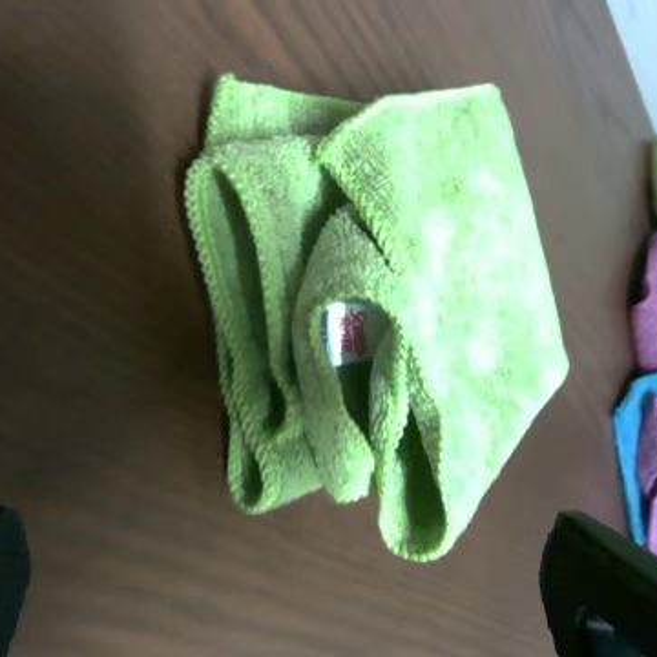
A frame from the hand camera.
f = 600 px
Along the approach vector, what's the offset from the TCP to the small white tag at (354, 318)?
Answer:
65 mm
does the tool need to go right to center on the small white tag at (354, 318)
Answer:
yes
